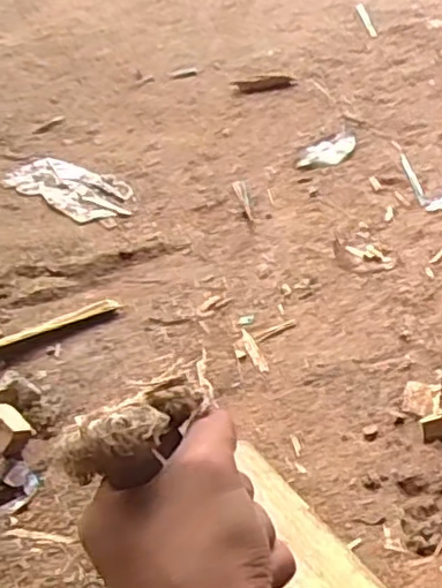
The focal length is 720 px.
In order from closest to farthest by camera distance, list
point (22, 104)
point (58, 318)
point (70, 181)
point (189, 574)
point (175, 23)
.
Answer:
point (189, 574)
point (58, 318)
point (70, 181)
point (22, 104)
point (175, 23)

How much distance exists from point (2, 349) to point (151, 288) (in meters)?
0.12

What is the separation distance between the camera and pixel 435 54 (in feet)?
2.62

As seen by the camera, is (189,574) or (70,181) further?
(70,181)

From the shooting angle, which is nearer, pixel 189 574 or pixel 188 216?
pixel 189 574

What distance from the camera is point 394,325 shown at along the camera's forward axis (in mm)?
512

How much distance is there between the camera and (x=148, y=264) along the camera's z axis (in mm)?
577

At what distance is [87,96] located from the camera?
30.17 inches

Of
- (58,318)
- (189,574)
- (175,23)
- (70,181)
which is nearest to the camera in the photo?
(189,574)

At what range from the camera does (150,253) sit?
584 mm

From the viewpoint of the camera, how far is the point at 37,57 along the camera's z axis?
0.82 meters

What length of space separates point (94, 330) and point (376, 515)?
9.50 inches

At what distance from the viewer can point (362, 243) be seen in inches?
22.89

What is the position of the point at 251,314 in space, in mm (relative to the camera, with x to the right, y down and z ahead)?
(22, 15, 529)

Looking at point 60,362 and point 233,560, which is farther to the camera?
point 60,362

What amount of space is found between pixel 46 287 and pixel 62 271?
0.80 inches

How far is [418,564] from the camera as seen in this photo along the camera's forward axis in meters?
0.38

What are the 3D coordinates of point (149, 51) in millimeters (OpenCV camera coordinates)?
(-81, -277, 830)

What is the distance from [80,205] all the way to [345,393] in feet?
0.97

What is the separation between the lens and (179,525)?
0.24 meters

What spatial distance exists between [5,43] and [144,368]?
1.746ft

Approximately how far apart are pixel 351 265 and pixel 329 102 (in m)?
0.25

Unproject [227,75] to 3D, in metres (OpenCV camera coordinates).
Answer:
(0.008, -0.236, 0.781)
